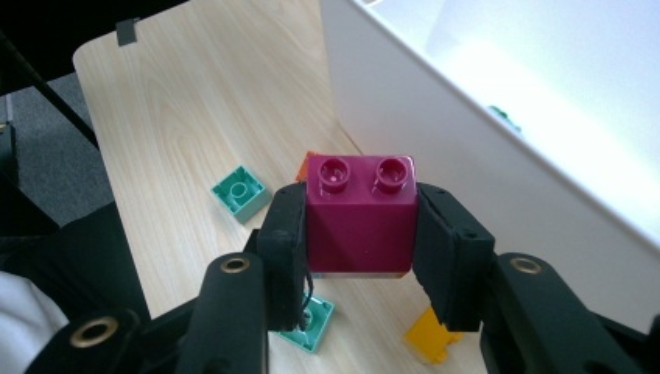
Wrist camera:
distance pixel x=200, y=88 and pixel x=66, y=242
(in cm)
21.9 centimeters
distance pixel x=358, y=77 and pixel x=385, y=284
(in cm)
14.1 centimeters
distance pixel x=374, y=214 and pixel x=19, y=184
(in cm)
138.5 centimeters
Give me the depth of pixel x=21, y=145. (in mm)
1141 millimeters
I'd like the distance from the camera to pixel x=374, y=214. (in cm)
9.2 centimeters
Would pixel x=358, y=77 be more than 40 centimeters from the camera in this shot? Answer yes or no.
No
